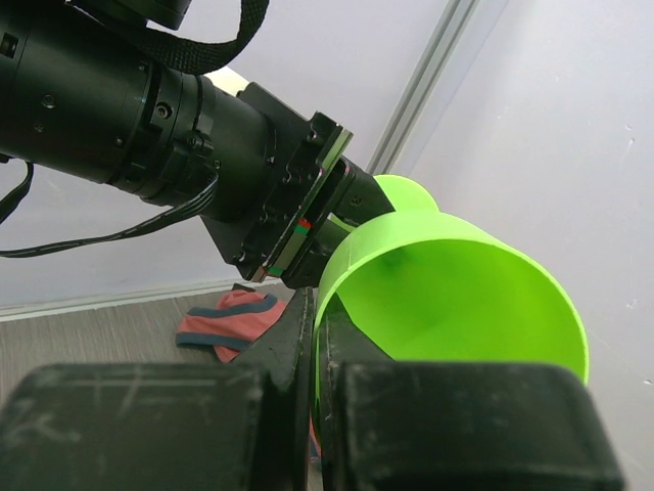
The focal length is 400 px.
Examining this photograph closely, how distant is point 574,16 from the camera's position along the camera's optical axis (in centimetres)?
49.1

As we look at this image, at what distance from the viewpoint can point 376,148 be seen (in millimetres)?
712

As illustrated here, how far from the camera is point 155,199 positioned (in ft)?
0.547

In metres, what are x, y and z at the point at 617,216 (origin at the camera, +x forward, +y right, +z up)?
(0.470, 0.350, 0.040)

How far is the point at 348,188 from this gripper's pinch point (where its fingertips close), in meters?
0.052

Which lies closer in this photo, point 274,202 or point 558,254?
point 274,202

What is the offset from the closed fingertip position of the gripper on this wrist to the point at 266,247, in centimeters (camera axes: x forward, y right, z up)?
(2.6, -2.2, 1.9)

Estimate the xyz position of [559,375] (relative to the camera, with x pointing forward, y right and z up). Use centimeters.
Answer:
(3.5, 2.1, -1.1)

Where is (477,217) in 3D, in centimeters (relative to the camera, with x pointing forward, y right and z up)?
(60.6, 23.7, 4.9)

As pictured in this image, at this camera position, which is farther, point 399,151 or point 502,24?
point 399,151

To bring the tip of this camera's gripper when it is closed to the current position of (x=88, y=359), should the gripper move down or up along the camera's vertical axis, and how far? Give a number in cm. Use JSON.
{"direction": "down", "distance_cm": 11.3}

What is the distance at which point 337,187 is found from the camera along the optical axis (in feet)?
0.556

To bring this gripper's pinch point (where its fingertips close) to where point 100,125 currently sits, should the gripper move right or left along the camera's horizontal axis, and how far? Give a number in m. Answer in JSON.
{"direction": "left", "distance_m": 0.073}

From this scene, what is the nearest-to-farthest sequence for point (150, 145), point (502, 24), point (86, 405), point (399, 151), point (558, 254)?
point (86, 405) → point (150, 145) → point (558, 254) → point (502, 24) → point (399, 151)

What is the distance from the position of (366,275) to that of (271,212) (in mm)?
50

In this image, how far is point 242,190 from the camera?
0.571 feet

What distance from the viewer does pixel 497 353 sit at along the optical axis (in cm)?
14.5

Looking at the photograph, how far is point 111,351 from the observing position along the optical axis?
1.619 ft

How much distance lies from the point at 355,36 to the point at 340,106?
101mm

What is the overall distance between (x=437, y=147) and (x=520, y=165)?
14.0 cm

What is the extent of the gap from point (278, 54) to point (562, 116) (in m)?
0.370

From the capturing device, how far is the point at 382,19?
1.803 feet

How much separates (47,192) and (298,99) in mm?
338

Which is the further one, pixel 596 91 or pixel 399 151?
pixel 399 151

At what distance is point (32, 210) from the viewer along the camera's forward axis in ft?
1.543

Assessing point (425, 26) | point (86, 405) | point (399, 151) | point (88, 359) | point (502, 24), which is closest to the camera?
point (86, 405)

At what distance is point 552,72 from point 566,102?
0.046m
